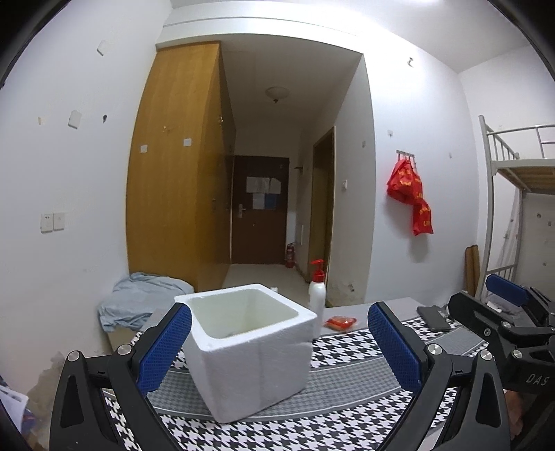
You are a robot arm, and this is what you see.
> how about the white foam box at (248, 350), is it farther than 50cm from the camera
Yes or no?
No
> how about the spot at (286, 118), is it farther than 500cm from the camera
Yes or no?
No
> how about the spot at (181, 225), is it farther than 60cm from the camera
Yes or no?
Yes
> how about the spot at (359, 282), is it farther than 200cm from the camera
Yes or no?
No
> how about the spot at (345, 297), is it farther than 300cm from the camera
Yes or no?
No
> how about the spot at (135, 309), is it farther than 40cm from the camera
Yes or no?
Yes
